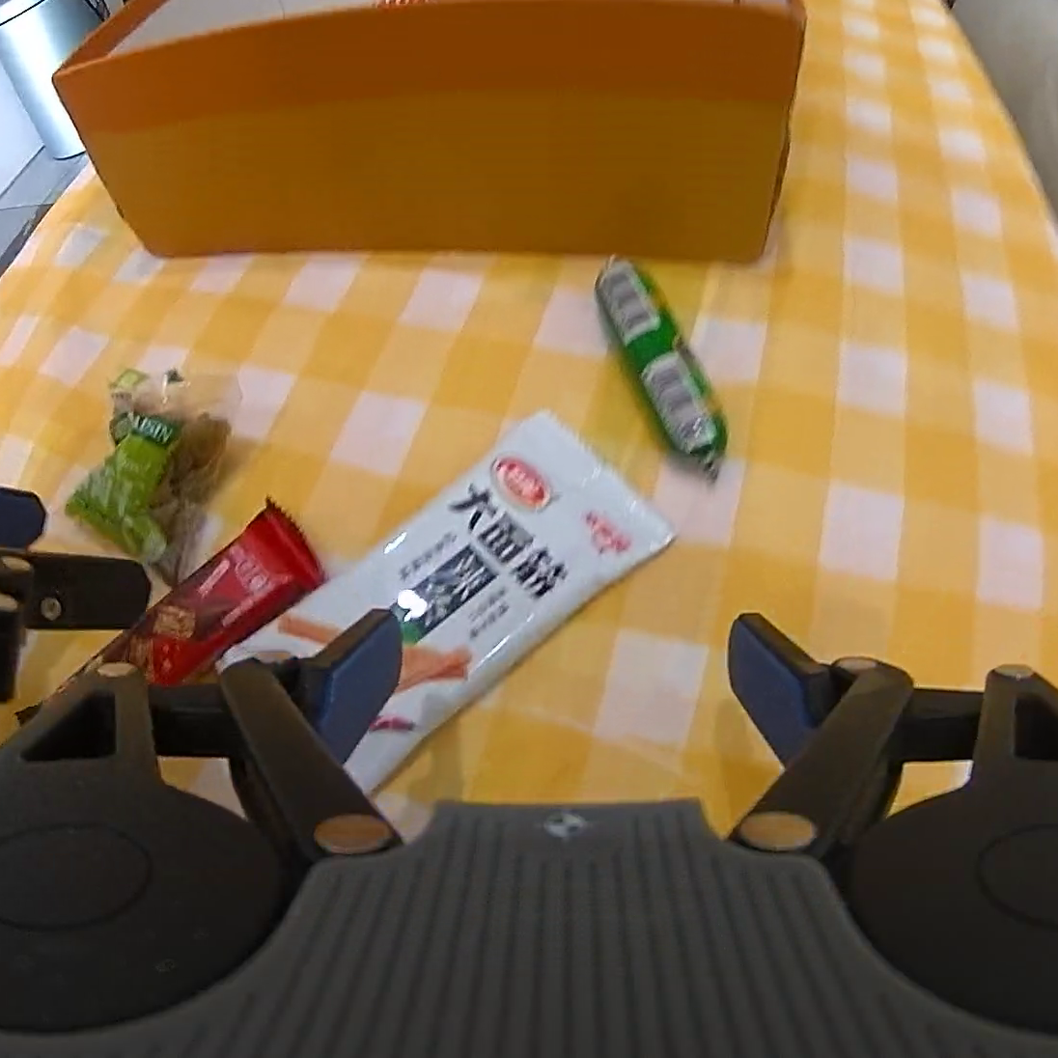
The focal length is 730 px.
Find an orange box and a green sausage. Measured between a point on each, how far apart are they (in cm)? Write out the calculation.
Orange box: pixel (436, 122), depth ≈ 23.8 cm
Green sausage: pixel (658, 361), depth ≈ 23.6 cm
Offset in the image plane ≈ 11.7 cm
Depth offset = 23.8 - 23.6 = 0.2 cm
Distance = sqrt(offset in the image plane^2 + depth offset^2) = sqrt(11.7^2 + 0.2^2) = 11.7 cm
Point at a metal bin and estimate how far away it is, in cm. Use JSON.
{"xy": [36, 44], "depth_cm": 91.6}
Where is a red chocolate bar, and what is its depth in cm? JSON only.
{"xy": [231, 594], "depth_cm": 20.7}
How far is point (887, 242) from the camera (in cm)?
29.0
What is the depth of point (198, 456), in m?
0.234
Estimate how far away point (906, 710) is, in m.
0.083
